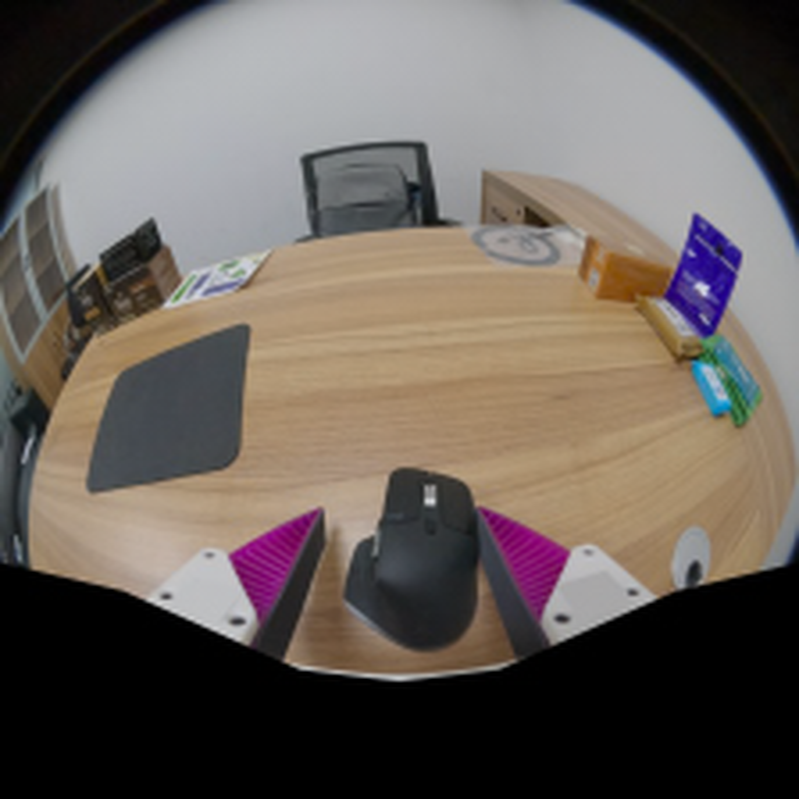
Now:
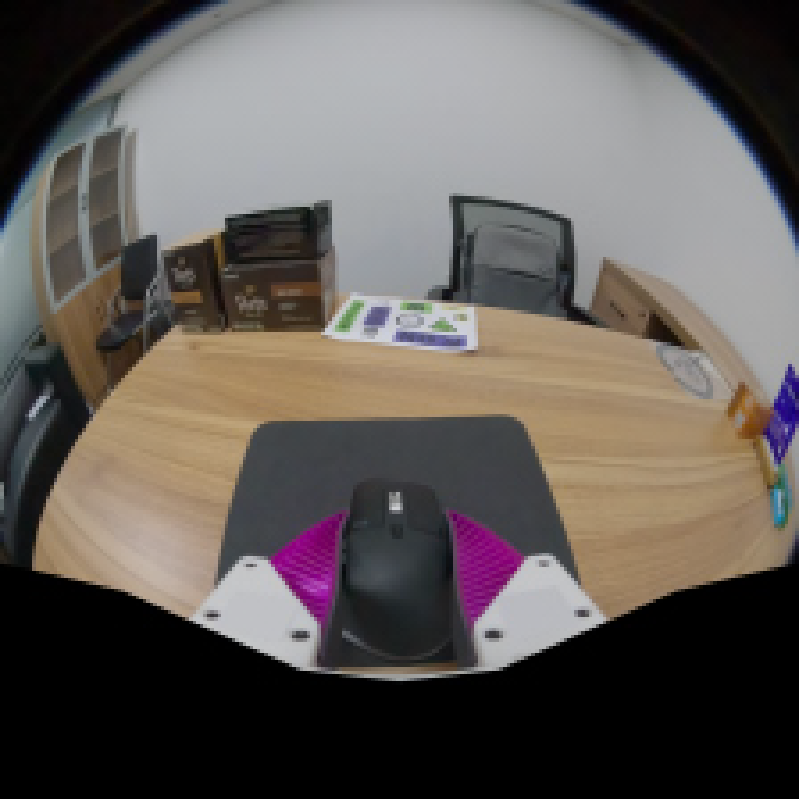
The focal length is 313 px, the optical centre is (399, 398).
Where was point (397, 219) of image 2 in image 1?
[284, 185]
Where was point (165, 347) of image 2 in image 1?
[89, 350]
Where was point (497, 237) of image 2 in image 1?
[339, 179]
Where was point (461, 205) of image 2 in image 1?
[312, 161]
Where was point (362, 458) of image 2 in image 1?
[153, 375]
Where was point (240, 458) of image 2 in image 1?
[109, 396]
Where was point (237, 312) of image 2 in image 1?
[118, 311]
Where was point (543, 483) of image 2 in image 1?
[242, 363]
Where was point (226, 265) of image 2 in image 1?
[106, 284]
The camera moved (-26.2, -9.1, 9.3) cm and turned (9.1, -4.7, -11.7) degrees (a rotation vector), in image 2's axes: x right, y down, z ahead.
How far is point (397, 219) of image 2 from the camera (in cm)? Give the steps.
Same point in image 1: (284, 185)
Lens distortion: too large to triangulate
Estimated depth ≈ 136.6 cm
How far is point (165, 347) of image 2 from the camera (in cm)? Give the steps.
Same point in image 1: (89, 350)
Lens distortion: too large to triangulate
Estimated depth ≈ 38.7 cm
